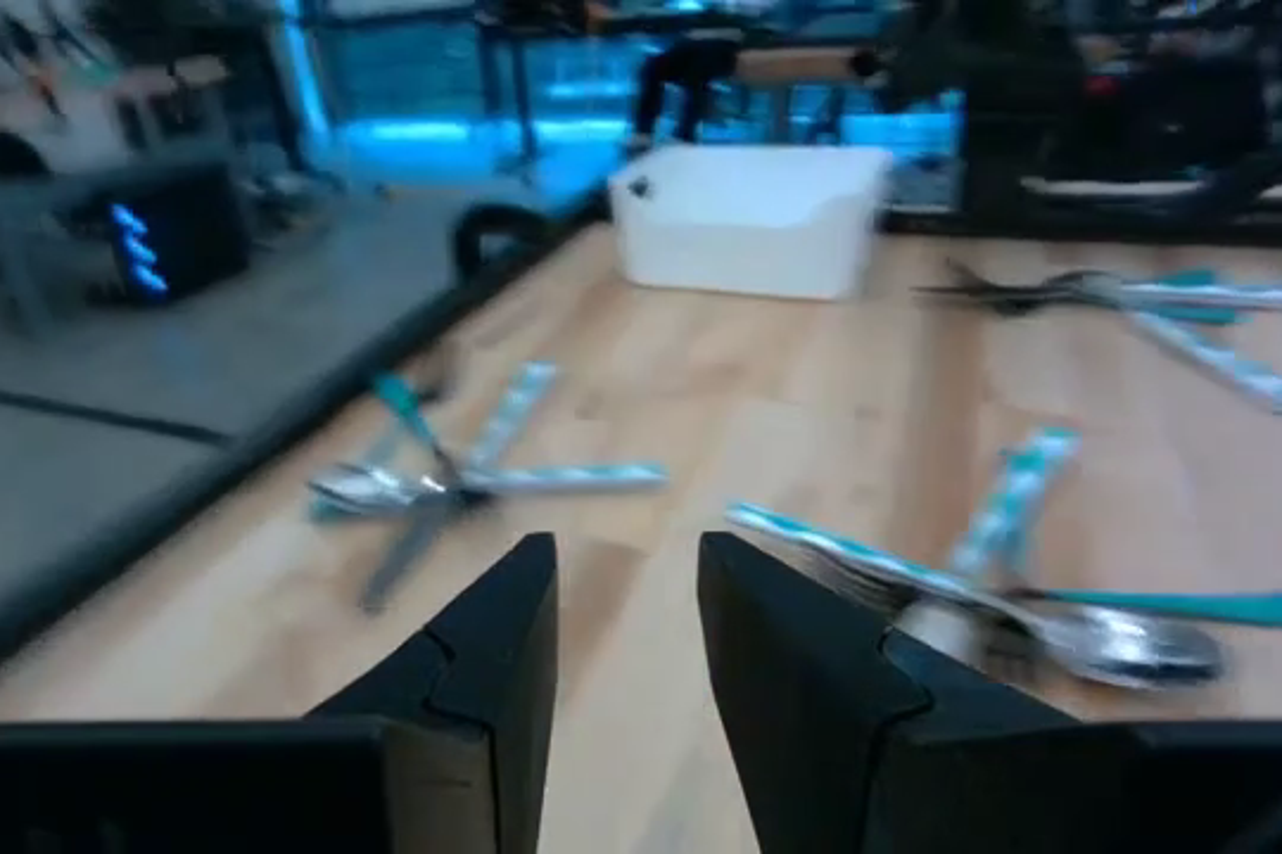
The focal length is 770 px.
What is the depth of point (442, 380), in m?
0.51
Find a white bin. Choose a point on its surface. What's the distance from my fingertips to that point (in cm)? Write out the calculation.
Where the fingertips would meet: pixel (629, 569), depth ≈ 11.0 cm
White bin: pixel (706, 233), depth ≈ 57.5 cm
Forward = object depth - fingertip depth = 57.5 - 11.0 = 46.5 cm
Right of the fingertips ≈ 10.0 cm
Down from the fingertips ≈ -17.0 cm
Distance = sqrt(forward^2 + right^2 + down^2) = sqrt(46.5^2 + 10.0^2 + (-17.0)^2) = 50.5 cm
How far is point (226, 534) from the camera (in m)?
0.39
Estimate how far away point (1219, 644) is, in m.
0.27
